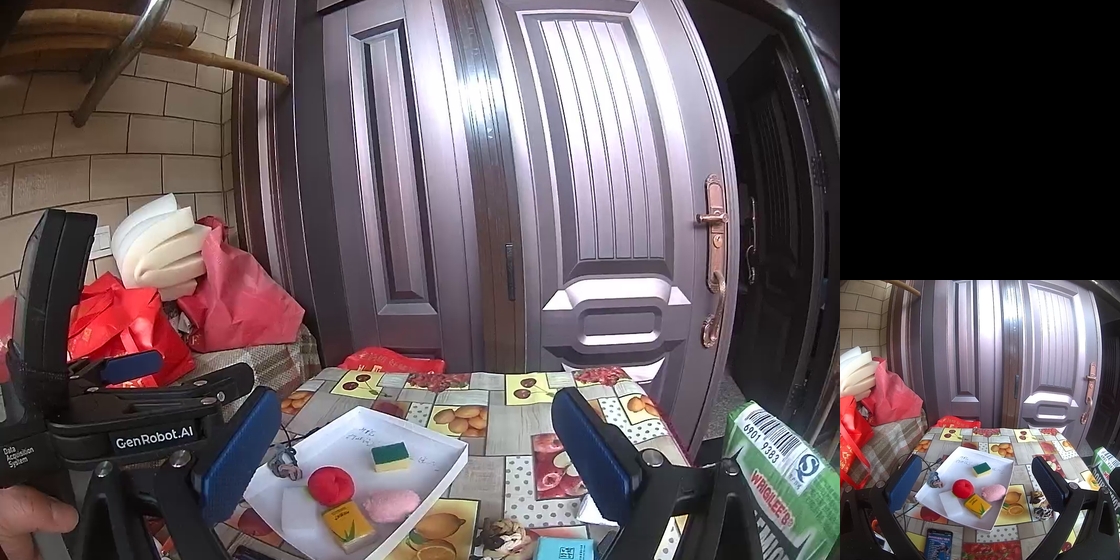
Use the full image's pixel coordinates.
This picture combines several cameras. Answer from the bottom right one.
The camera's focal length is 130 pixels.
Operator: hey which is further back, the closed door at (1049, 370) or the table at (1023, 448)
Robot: the closed door
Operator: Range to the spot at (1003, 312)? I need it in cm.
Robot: 57.0 cm
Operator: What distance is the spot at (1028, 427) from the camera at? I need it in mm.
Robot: 1024 mm
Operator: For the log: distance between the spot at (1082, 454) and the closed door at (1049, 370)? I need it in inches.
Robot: 60.8 in
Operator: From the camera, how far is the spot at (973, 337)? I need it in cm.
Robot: 68.0 cm
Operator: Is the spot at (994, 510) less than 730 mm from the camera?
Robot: yes
